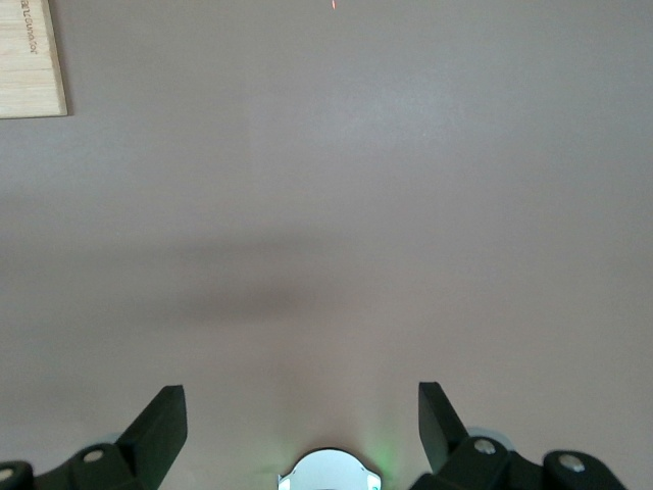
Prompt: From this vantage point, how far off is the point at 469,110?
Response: 595 millimeters

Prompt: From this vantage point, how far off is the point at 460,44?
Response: 575 millimeters

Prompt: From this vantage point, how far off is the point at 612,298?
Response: 655 millimeters

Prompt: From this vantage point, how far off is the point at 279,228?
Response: 634 millimeters

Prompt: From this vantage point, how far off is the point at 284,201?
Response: 625 millimeters

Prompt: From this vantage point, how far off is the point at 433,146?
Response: 606 millimeters

